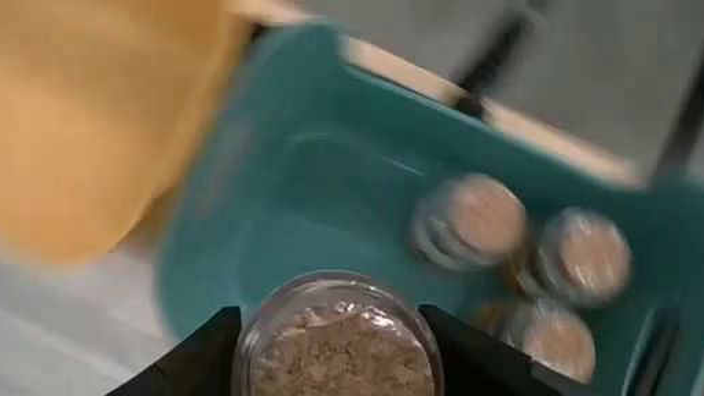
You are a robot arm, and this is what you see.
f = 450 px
<question>Ignore everything else; how wide is the small jar at (468, 219)?
[a] 5.0 cm
[b] 7.5 cm</question>
<answer>a</answer>
<question>Pick the farther one: the teal plastic bin at (330, 146) or the small jar at (468, 219).
[a] the small jar
[b] the teal plastic bin</question>
<answer>b</answer>
<question>I'd like the distance from the camera to the yellow bin at (30, 103).
[a] 50.4 cm
[b] 25.4 cm
[c] 100.2 cm
[d] 12.8 cm</question>
<answer>b</answer>
